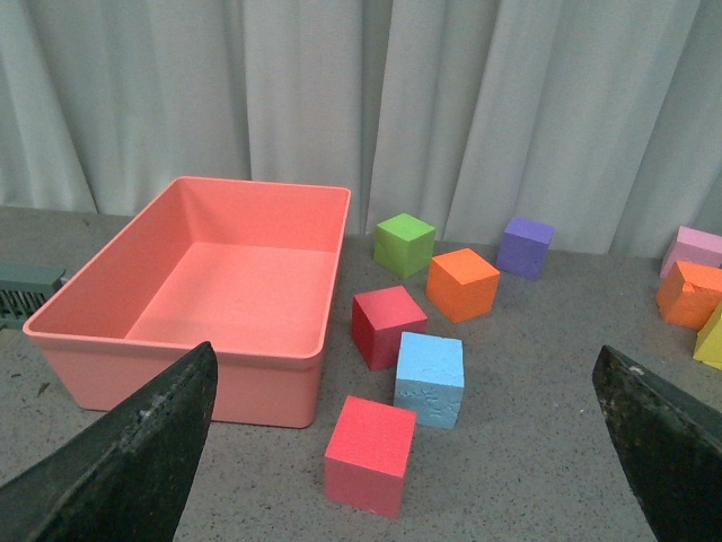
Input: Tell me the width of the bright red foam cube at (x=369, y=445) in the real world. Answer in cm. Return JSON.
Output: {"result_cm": 5.9}
